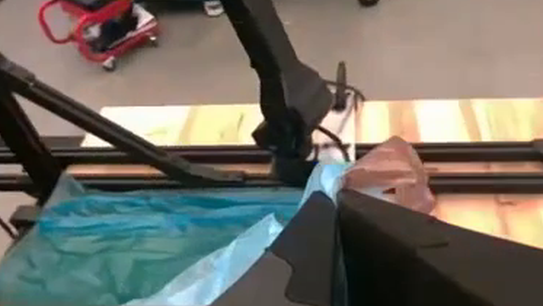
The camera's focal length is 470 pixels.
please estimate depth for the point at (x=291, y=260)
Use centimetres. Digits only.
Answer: 7.2
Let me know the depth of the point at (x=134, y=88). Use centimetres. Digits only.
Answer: 213.1
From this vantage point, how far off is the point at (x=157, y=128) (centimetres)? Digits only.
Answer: 77.5
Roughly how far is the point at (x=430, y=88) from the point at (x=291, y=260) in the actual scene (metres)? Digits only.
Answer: 1.931
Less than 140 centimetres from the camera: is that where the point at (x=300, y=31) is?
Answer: No.
